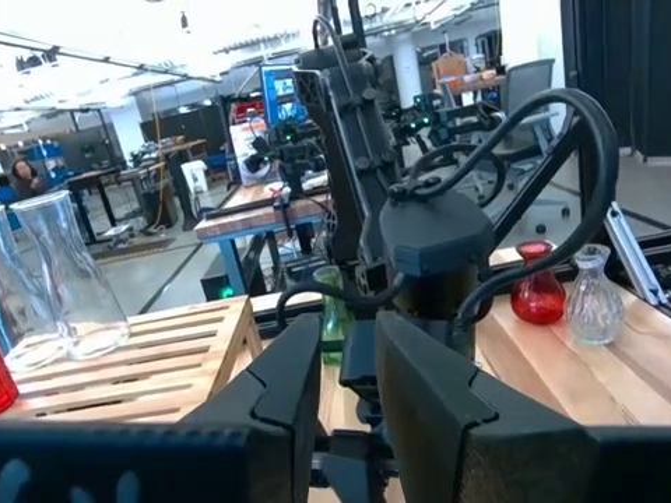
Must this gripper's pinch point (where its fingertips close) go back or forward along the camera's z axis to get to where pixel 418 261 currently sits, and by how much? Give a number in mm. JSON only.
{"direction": "forward", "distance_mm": 151}

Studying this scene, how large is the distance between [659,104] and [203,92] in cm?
436.1

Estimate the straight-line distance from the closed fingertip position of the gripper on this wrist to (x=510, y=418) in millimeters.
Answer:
53

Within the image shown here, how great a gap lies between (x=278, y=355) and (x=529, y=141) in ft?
11.505

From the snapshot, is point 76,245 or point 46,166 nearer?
point 76,245

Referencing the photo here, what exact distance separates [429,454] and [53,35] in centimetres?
572.2

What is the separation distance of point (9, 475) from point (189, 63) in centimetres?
567.8

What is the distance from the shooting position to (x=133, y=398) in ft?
1.026

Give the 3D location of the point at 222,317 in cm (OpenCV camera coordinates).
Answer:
(-10.5, 6.2, 41.7)

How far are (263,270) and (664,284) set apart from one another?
229.7 cm

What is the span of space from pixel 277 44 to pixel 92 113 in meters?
2.218

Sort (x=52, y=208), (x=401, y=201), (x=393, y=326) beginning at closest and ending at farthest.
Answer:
(x=393, y=326), (x=401, y=201), (x=52, y=208)

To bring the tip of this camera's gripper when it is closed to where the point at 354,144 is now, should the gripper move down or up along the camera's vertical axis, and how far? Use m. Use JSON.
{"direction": "up", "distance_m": 0.116}

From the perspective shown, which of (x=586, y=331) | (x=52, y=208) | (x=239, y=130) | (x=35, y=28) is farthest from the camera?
(x=35, y=28)

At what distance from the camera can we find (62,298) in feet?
1.258

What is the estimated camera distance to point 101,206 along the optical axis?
17.599 ft

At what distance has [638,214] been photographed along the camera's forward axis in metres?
3.163

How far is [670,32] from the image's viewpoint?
3495 mm

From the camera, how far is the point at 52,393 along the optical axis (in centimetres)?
34.1

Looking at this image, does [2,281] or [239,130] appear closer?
[2,281]

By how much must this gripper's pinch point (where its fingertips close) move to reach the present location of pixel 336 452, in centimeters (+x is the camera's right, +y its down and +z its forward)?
(-0.4, 9.4, 14.5)

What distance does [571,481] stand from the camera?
0.132 ft

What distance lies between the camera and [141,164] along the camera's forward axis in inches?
203.94

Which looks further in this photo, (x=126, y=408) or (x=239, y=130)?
(x=239, y=130)

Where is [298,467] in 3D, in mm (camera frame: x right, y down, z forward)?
(-5, 27, 56)

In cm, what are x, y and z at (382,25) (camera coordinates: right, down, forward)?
(48.7, -237.1, 478.1)

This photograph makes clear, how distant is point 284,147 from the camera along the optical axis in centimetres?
175.9
